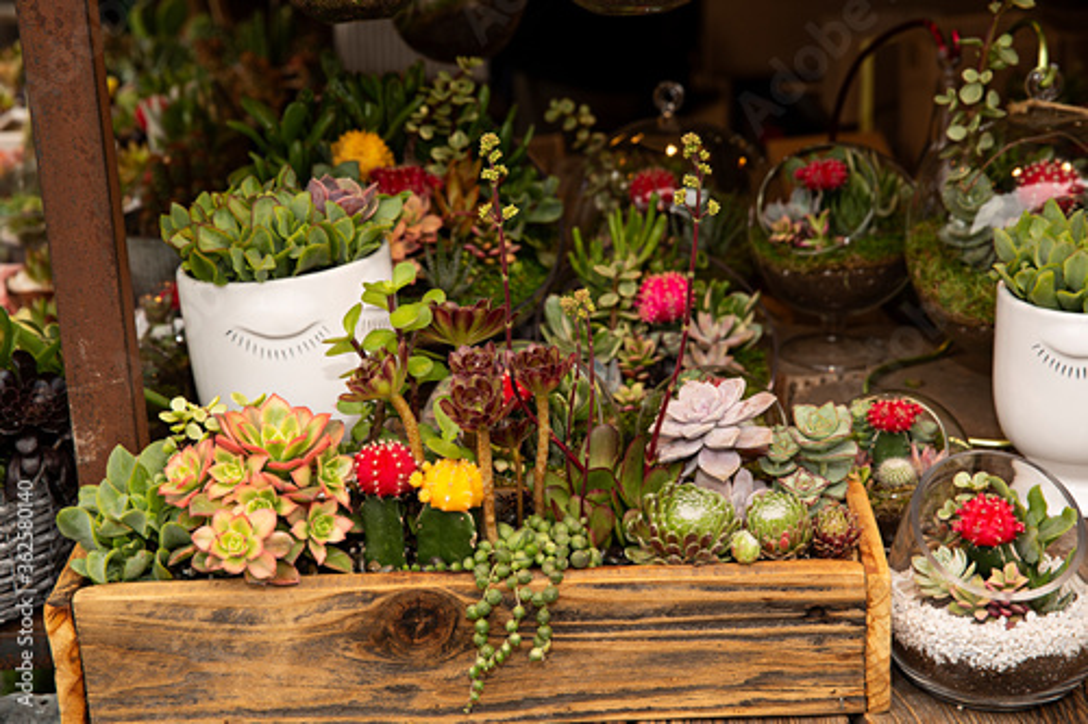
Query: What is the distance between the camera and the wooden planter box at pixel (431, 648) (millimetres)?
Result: 1096 mm.
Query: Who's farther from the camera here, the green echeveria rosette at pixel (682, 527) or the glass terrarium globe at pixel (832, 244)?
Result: The glass terrarium globe.
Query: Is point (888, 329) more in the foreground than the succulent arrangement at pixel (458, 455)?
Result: Nope.
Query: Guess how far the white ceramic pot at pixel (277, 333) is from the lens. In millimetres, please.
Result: 1183 mm.
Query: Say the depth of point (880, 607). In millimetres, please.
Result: 1085 mm.
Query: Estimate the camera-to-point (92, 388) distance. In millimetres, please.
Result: 1127 mm.
